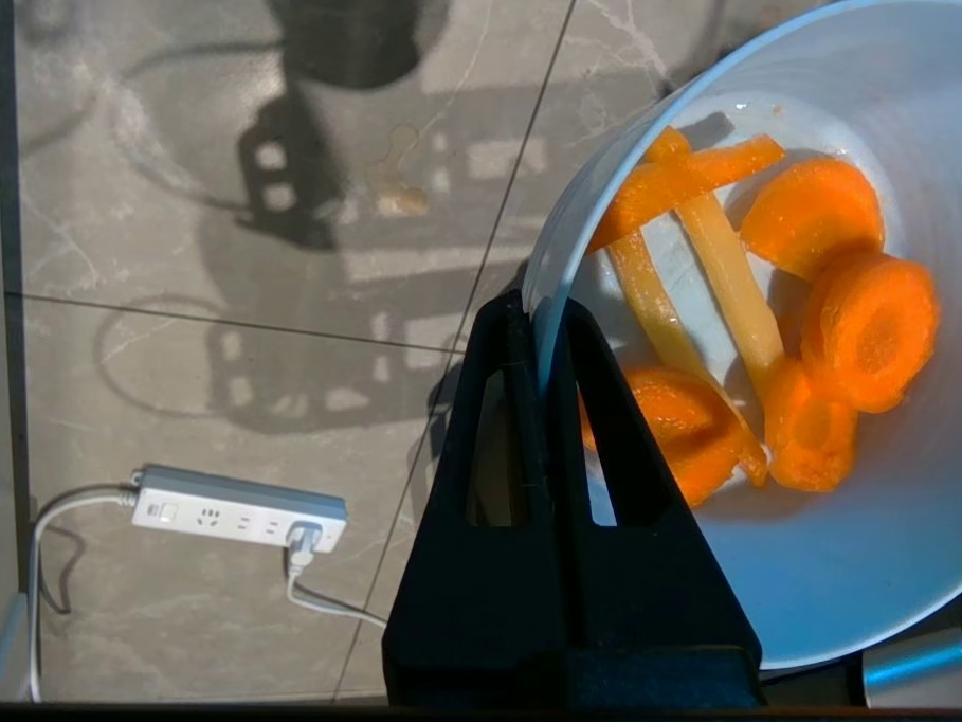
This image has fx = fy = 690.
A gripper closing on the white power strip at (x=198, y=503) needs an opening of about 6.1 cm.
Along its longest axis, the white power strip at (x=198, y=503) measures 20.6 cm.
